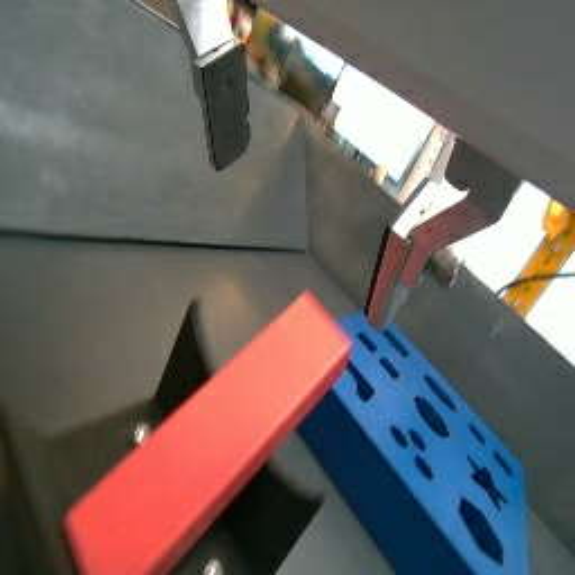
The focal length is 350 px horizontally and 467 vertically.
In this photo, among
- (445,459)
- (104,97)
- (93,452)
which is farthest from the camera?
(104,97)

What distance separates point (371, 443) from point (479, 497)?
121mm

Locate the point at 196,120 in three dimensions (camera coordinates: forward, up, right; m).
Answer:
(0.452, 0.162, -0.109)

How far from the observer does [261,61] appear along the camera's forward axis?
1108 millimetres

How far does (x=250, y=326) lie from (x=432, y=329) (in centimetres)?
31.5

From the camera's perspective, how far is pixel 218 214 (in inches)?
18.55

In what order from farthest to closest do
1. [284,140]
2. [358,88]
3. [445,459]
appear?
1. [358,88]
2. [284,140]
3. [445,459]

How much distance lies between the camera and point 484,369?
0.515m

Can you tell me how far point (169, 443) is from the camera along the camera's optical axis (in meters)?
0.171

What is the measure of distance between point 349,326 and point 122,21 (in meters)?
0.356

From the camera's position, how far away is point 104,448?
20.5 cm

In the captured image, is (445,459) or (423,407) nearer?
(445,459)

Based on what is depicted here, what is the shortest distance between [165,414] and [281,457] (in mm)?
102

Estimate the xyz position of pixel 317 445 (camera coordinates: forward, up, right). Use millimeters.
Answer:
(309, -105, 33)

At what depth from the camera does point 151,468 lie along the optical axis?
0.541ft

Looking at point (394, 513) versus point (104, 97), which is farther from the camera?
point (104, 97)

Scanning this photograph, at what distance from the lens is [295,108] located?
661 mm

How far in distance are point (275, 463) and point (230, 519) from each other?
0.154 ft

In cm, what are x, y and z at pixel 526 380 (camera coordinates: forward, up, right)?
(49.2, -9.9, 34.8)

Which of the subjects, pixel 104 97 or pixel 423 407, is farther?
pixel 423 407

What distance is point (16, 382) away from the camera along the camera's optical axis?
0.210 m

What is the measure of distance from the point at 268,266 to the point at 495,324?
34.3 cm

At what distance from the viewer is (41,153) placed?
0.978 feet
